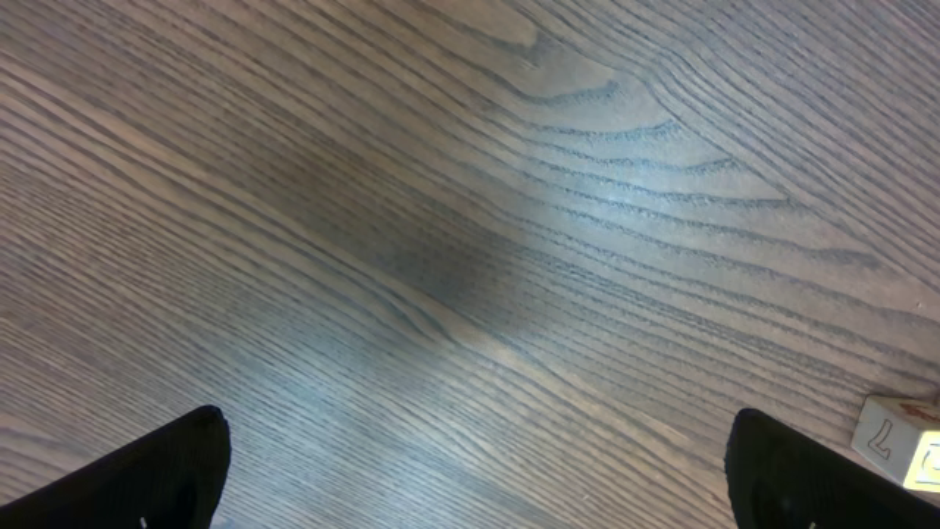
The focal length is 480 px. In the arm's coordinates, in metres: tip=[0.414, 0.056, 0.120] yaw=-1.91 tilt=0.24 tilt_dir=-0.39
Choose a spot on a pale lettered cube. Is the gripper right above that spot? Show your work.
Pale lettered cube: at (889, 434)
Spot straight below the gripper: (466, 279)
Offset right in the image: about 0.194 m
Offset up in the image: about -0.066 m
Image right, in the arm's axes = (cos(yaw), sin(yaw)) = (cos(-1.91), sin(-1.91)) = (-0.333, -0.943)
Image up, in the arm's axes = (-sin(yaw), cos(yaw)) = (0.943, -0.333)
Move = offset right * image right + offset up * image up = 0.194 * (-0.333, -0.943) + (-0.066) * (0.943, -0.333) = (-0.127, -0.161) m
New position = tip + move = (0.414, 0.056) + (-0.127, -0.161) = (0.287, -0.105) m
Distance to move = sqrt((-0.127)^2 + (-0.161)^2) = 0.205 m
Lined up (within 0.02 m)? 0.205 >= 0.02, so no
